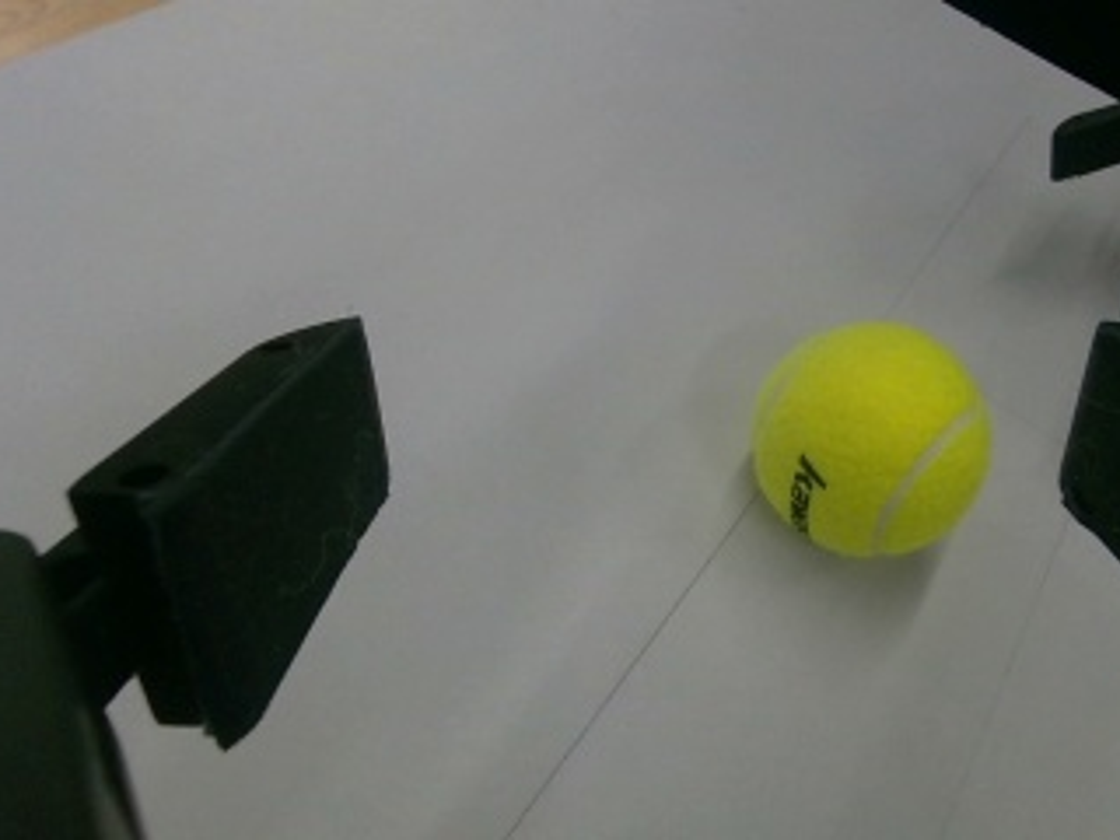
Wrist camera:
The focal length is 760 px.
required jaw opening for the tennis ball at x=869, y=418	2.4 in.
